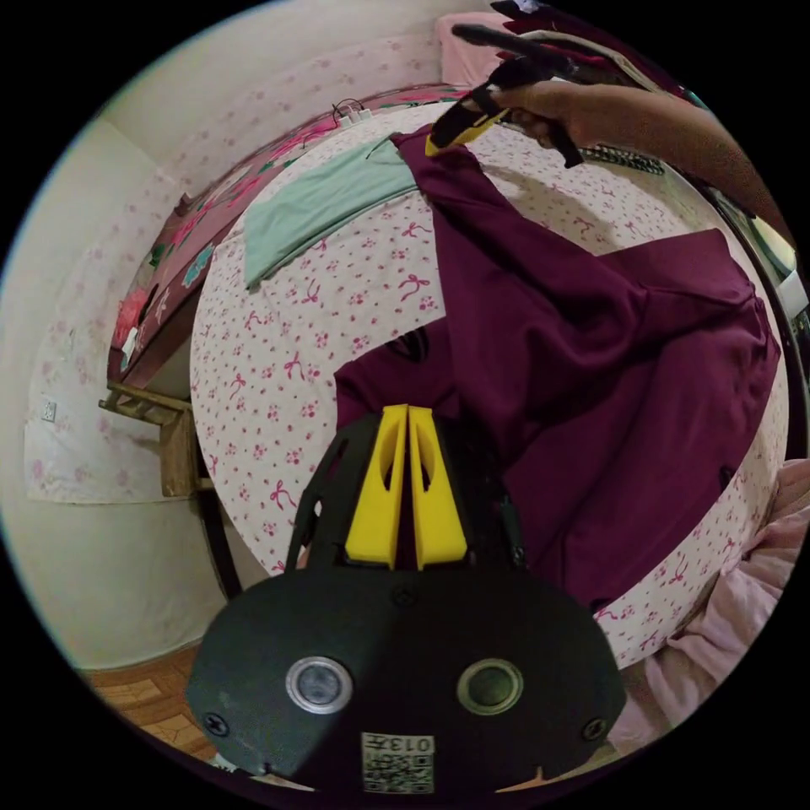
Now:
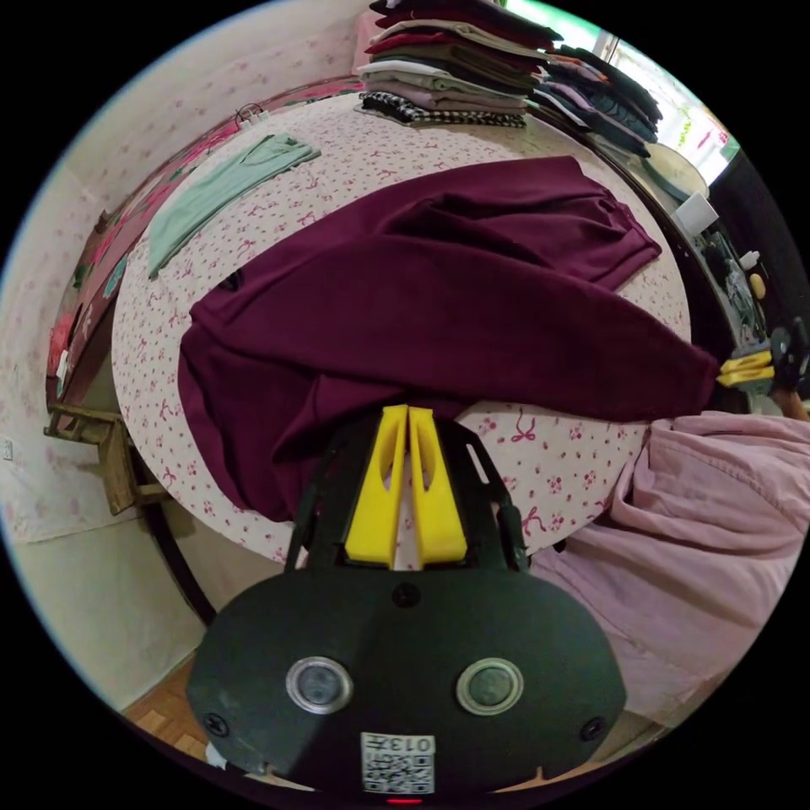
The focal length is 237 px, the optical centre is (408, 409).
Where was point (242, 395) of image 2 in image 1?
hidden
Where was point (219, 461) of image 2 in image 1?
hidden
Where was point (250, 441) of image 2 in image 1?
hidden
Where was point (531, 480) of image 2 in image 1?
[664, 610]
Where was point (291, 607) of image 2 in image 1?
on the gripper
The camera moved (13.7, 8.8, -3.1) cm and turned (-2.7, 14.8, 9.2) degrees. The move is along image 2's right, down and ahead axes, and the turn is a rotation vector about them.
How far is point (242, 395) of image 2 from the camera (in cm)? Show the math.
Match in image 1: hidden, so can't triangulate
Depth ≈ 17.7 cm
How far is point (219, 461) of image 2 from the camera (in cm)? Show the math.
Match in image 1: hidden, so can't triangulate
Depth ≈ 16.0 cm
